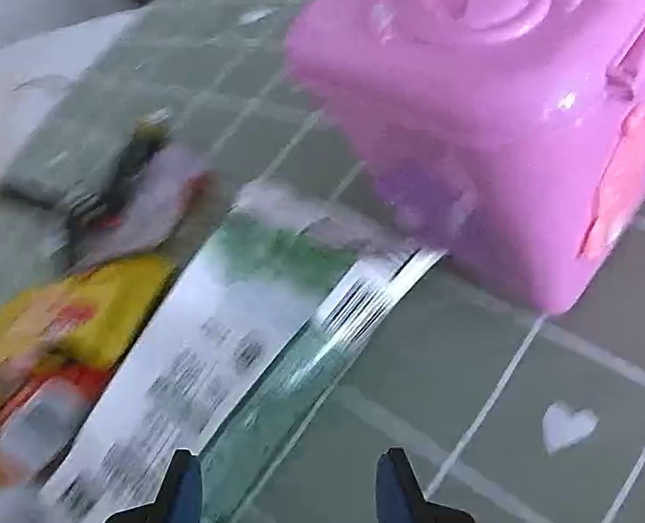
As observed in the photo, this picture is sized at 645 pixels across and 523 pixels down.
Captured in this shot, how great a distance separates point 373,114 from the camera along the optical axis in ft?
0.386

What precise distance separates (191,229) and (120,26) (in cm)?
35.8

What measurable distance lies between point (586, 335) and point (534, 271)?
3.6cm

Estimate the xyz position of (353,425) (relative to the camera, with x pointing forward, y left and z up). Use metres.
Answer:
(0.167, -0.010, -0.051)

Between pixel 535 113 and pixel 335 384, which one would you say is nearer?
pixel 535 113

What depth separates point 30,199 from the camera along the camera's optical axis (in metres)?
0.295

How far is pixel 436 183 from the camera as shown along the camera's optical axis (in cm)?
12.8

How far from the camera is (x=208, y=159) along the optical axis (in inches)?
11.05

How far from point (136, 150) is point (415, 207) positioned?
183 mm

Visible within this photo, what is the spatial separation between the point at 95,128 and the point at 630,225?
35.3 cm

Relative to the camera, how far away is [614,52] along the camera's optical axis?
8.6 cm

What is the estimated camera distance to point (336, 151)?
0.238 metres

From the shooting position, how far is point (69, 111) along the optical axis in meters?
0.425

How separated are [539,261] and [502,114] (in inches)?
1.89

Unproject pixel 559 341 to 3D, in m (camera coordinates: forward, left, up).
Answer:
(0.152, -0.071, -0.022)

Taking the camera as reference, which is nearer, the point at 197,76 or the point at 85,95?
the point at 197,76

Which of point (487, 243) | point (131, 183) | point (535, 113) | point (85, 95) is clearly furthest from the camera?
point (85, 95)

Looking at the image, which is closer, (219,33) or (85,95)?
(219,33)

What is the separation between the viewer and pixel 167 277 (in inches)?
9.17

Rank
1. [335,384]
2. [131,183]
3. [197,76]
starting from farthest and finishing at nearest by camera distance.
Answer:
[197,76] > [131,183] > [335,384]

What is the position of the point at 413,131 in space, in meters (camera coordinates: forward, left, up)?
(0.109, -0.019, 0.027)

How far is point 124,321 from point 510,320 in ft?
0.474

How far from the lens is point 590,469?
0.423 feet
